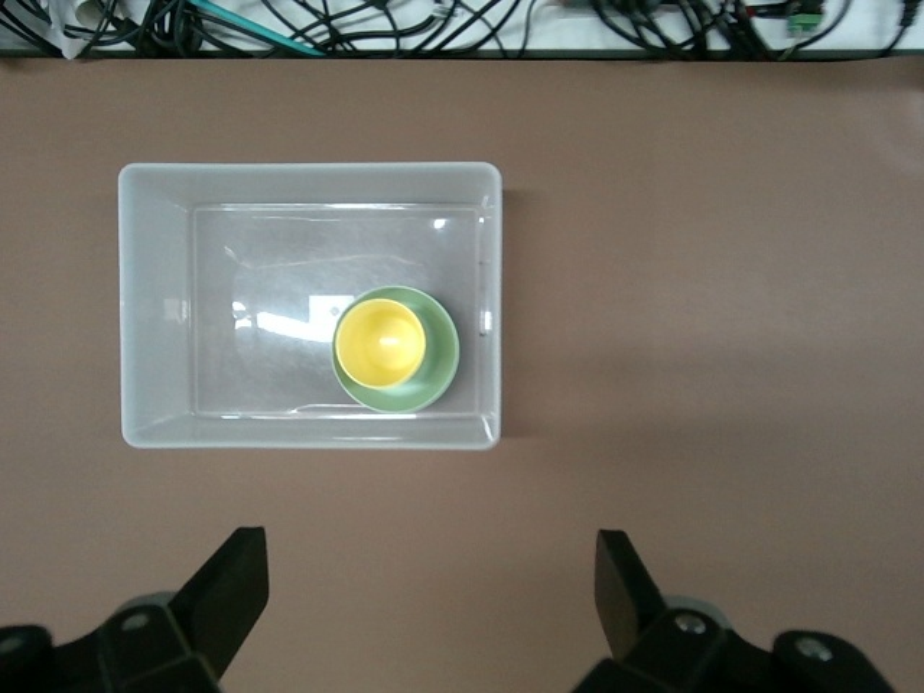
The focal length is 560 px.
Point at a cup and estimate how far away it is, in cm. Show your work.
Location: (383, 342)
Edge pixels: (332, 350), (459, 350)
Size in pixels = 459 - 332 = 127 px
True size: about 11.9 cm
Depth = focal length * true size / size in pixels = 560 * 11.9 / 127 = 52.5 cm
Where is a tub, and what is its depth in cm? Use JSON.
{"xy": [146, 319], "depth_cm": 50.2}
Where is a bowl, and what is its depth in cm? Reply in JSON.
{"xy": [441, 373], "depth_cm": 53.2}
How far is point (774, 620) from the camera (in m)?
0.58
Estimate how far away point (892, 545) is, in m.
0.58
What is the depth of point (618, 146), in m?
0.57
